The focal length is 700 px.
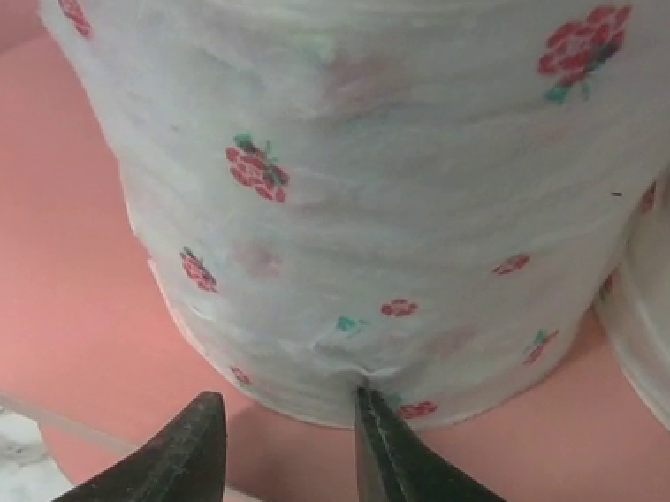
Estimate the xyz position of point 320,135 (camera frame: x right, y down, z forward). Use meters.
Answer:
(-0.002, -0.014, 0.085)

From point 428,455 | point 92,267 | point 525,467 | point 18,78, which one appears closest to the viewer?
point 428,455

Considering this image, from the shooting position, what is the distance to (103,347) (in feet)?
0.551

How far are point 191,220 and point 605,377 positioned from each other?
103 mm

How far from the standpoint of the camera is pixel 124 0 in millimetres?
80

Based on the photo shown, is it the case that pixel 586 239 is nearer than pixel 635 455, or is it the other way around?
pixel 586 239

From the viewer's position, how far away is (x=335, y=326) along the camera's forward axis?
12.1cm

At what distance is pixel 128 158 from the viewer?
0.111 m

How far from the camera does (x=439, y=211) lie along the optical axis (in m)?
0.095

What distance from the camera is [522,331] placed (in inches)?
5.16

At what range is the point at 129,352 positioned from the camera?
0.547ft

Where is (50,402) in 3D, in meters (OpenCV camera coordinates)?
(-0.068, 0.036, 0.161)

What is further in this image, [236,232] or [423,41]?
[236,232]

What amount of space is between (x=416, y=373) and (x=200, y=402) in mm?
42

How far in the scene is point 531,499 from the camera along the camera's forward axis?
0.471ft

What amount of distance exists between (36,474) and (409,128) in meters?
0.334

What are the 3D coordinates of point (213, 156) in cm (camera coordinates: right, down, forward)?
(-1.6, -1.3, 9.4)

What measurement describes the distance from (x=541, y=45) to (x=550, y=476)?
4.06 inches

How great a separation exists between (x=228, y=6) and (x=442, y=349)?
0.247ft

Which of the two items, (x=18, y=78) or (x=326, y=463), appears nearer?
(x=326, y=463)

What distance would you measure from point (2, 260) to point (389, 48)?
14.8 centimetres

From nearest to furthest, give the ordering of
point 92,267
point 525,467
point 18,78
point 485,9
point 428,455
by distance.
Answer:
point 485,9 → point 428,455 → point 525,467 → point 92,267 → point 18,78

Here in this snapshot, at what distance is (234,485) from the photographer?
0.146 meters
